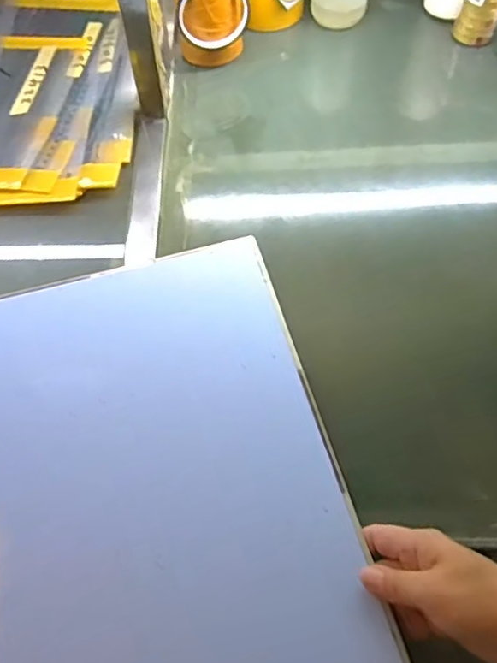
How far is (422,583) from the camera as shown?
1.363ft

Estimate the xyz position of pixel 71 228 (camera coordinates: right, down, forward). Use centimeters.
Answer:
(-19.5, -11.5, 63.6)

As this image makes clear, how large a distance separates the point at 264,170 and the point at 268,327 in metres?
0.199

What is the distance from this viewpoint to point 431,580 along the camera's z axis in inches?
16.19

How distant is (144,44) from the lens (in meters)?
0.601

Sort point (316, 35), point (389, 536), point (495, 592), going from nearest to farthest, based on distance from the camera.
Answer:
point (495, 592), point (389, 536), point (316, 35)

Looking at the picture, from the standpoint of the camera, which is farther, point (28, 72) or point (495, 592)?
point (28, 72)

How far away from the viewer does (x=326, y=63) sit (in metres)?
0.818

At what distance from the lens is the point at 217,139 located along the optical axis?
68.8 centimetres

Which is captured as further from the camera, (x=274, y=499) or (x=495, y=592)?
(x=274, y=499)

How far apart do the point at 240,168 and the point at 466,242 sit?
25.3 centimetres

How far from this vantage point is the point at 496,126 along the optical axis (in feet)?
2.335

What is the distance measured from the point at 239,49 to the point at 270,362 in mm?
441

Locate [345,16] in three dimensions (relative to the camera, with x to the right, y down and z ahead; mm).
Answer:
(128, -422, 764)

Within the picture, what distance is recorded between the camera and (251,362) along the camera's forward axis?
1.839 feet

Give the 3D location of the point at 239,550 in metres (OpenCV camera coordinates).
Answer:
(-0.010, 0.176, 0.523)

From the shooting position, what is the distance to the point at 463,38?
0.742 m

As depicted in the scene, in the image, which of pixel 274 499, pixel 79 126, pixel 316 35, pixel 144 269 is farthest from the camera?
pixel 316 35

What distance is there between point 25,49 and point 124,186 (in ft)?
0.938

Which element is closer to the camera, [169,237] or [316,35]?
[169,237]

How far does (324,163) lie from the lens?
2.155 feet

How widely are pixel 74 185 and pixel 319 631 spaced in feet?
1.563

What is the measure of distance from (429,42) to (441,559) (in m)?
0.681
